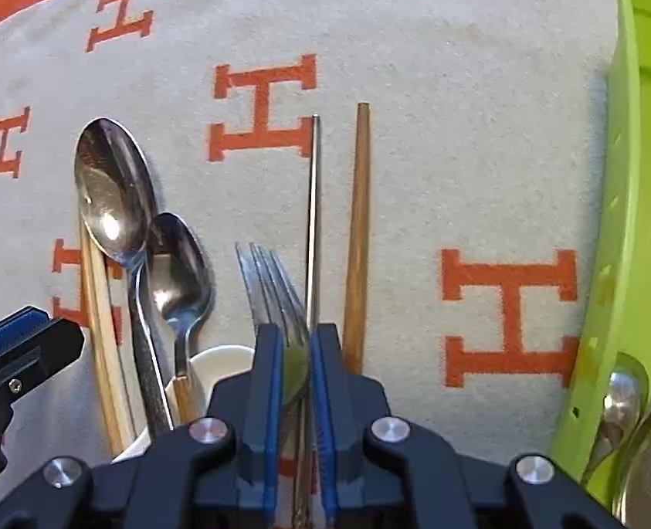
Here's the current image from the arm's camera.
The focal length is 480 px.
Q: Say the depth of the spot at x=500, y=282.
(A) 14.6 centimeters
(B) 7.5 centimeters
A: A
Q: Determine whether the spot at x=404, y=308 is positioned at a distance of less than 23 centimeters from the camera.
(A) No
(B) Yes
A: B
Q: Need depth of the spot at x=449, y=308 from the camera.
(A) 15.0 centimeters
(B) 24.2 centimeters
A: A
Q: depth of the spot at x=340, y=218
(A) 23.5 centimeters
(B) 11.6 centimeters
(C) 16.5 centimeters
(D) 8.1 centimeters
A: C
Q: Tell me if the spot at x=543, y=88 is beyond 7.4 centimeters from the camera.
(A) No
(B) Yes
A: B
